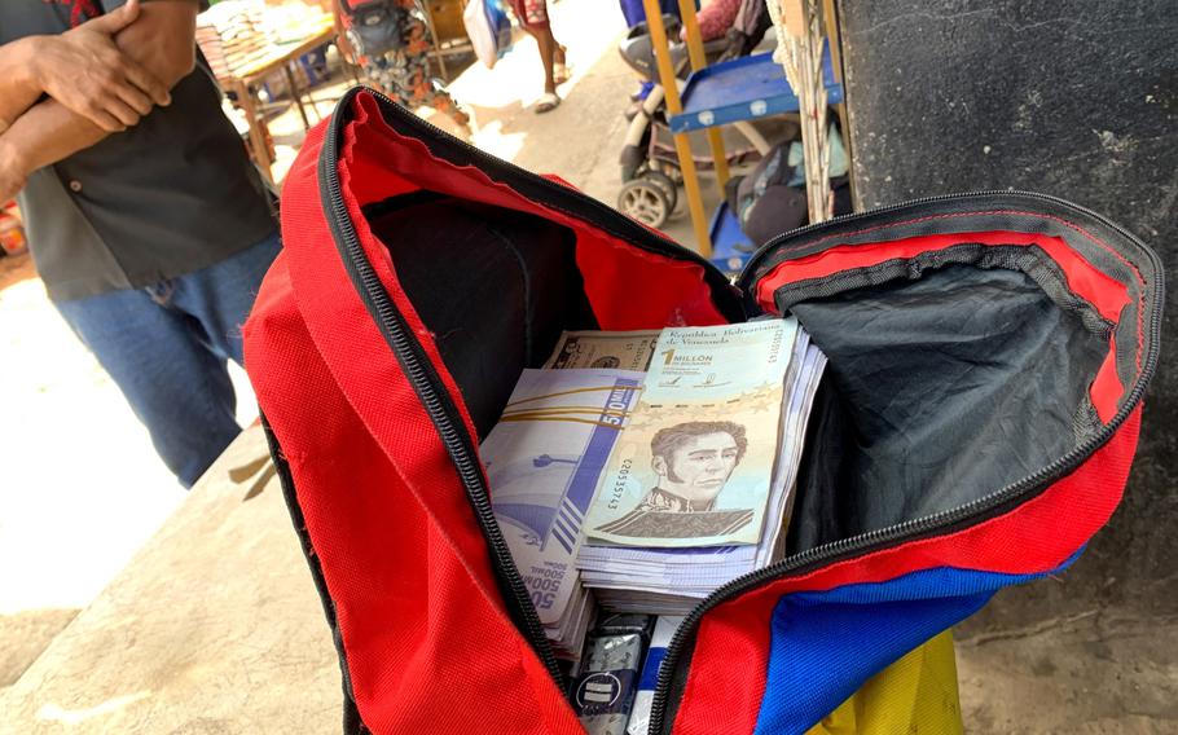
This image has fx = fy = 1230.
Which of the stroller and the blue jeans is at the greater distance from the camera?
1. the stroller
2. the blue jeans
1
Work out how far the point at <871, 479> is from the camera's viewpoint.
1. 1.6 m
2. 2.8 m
1
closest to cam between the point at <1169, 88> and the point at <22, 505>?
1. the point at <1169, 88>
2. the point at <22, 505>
1
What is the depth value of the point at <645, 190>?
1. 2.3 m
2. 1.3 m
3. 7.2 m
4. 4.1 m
4
